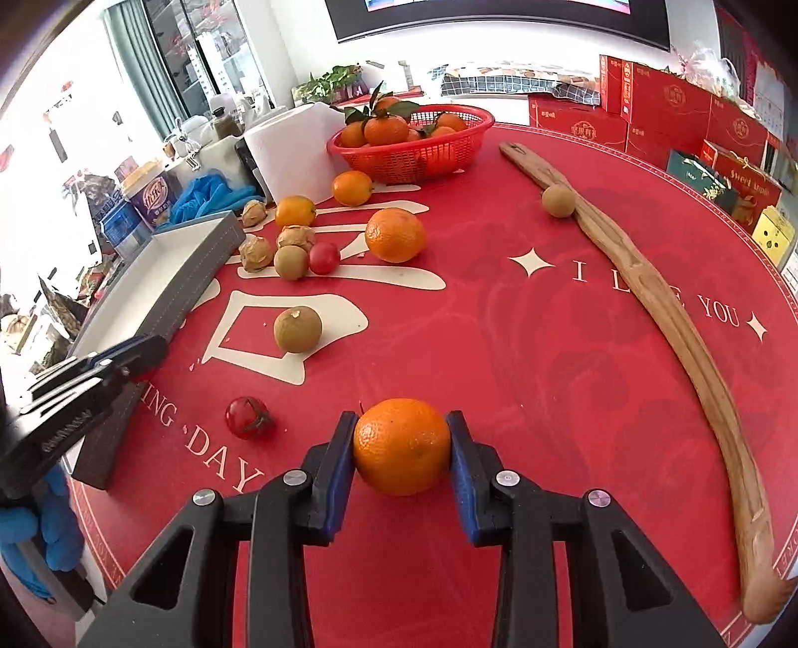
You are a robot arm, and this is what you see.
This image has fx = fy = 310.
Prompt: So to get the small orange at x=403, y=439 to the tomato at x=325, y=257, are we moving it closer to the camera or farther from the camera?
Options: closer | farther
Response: farther

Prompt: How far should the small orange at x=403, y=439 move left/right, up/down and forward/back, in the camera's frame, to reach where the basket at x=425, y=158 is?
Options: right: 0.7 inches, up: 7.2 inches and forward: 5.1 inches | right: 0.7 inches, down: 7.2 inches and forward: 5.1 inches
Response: right: 0.7 inches, up: 7.2 inches and forward: 5.1 inches

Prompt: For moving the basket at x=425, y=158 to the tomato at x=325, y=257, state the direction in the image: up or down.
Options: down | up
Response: down

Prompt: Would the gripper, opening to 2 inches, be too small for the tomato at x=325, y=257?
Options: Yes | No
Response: No

